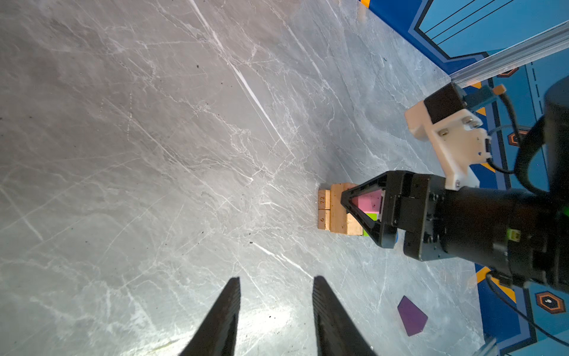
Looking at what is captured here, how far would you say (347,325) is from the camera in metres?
0.065

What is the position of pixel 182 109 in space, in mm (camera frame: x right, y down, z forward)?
(-96, -61, 202)

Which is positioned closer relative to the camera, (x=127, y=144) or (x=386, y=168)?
(x=127, y=144)

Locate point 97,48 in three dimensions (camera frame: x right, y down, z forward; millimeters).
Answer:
(-155, -102, 172)

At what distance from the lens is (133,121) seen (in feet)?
0.588

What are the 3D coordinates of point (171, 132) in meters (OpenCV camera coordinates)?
(-0.103, -0.038, 0.194)

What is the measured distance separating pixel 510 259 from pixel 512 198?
0.040m

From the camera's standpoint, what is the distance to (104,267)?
0.517 feet

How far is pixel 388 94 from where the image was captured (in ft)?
1.366

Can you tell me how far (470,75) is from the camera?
636mm

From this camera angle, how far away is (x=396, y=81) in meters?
0.440

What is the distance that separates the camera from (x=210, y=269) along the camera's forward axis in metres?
0.197

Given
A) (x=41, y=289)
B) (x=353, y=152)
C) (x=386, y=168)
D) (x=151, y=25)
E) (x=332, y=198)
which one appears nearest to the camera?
(x=41, y=289)

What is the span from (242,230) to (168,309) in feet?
0.295

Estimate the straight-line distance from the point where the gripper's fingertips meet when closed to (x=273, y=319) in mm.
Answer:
166

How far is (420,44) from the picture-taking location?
0.547m

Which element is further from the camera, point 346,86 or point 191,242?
point 346,86

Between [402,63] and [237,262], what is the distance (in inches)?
21.17

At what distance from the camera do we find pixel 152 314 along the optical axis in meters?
0.170

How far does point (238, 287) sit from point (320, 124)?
0.258 meters

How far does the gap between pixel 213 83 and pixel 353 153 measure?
235 millimetres

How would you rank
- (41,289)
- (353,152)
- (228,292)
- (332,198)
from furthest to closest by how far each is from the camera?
(353,152), (332,198), (41,289), (228,292)

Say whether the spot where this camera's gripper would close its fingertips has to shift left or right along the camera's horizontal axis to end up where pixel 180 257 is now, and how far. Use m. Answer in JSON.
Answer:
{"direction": "left", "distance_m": 0.090}

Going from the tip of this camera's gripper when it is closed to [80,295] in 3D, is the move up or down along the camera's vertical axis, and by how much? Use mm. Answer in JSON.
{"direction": "down", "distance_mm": 34}

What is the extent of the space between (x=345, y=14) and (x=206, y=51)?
298 mm

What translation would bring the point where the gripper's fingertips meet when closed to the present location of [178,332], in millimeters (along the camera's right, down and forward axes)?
(-87, 81, 84)
